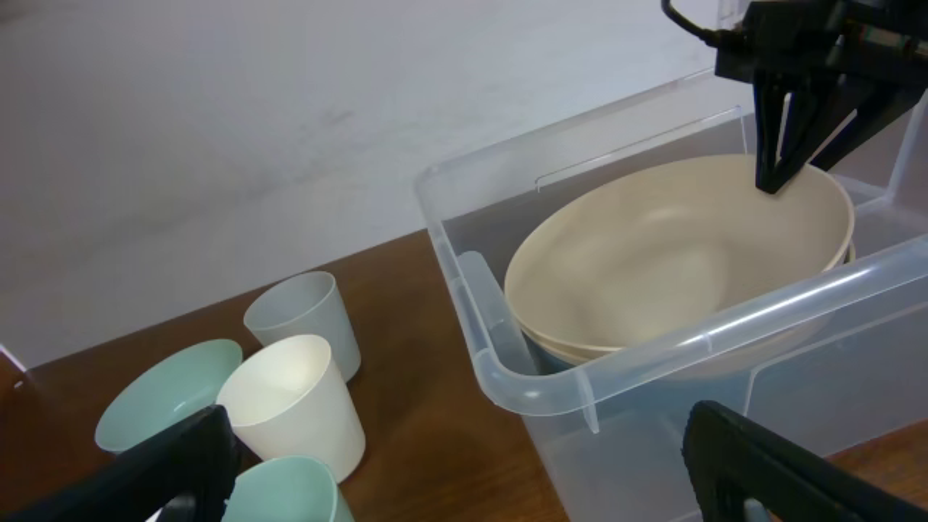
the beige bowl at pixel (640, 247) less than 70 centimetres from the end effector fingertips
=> yep
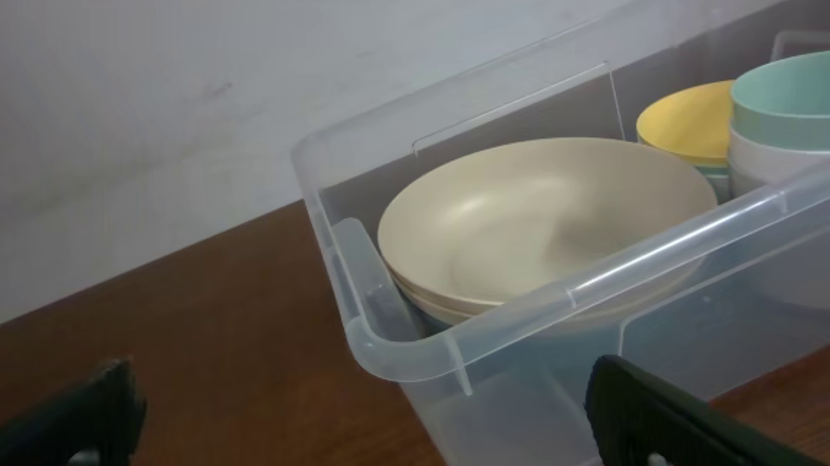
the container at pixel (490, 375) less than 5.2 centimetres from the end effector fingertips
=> nope
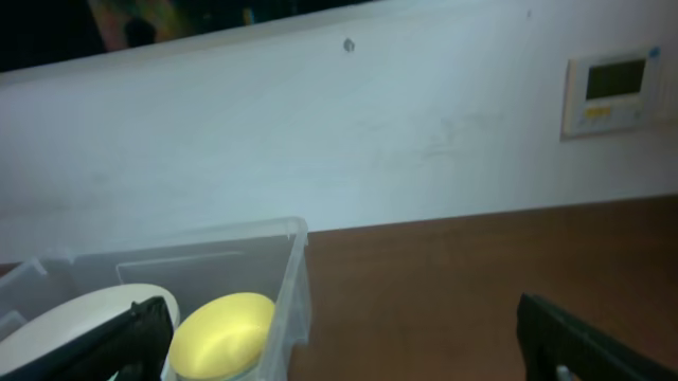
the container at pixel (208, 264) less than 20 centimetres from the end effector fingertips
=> nope
